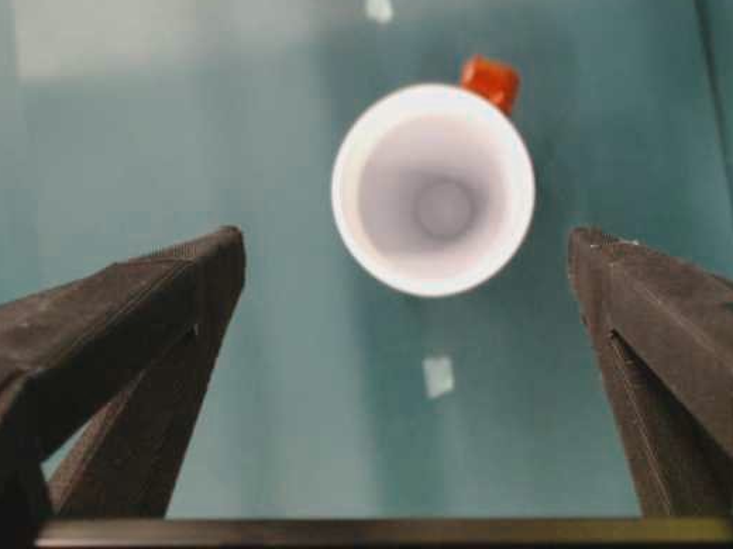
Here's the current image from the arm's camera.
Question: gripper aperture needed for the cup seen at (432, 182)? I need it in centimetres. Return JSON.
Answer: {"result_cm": 7.9}

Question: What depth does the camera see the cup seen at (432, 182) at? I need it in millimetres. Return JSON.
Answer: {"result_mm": 413}

